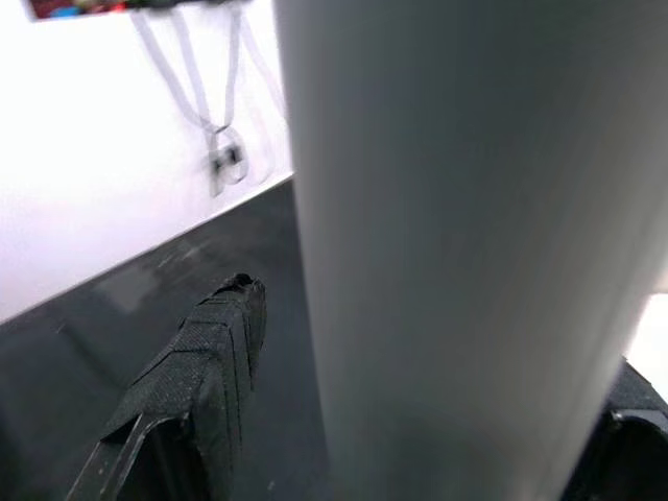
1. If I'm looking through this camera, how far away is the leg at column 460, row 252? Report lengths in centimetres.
4.0 cm
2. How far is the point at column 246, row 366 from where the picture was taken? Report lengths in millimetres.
83 mm
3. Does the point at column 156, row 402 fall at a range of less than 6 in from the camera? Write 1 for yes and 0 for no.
1
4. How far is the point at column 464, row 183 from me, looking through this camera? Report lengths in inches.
1.5 in
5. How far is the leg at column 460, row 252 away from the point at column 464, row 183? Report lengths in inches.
0.3 in
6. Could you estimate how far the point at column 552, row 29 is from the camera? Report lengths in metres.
0.031 m
